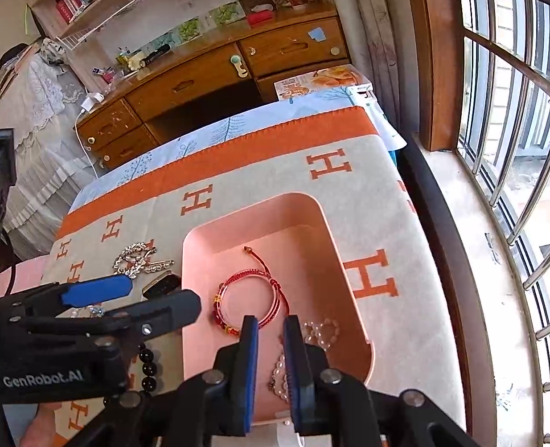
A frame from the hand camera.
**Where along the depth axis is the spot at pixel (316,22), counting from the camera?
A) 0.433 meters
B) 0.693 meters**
B) 0.693 meters

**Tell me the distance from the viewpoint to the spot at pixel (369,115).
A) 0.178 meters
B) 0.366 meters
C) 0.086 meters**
B) 0.366 meters

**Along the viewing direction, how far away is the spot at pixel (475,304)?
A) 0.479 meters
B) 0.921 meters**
A) 0.479 meters

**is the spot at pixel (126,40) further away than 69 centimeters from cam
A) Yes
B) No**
A) Yes

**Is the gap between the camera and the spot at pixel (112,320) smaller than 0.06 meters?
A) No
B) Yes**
A) No

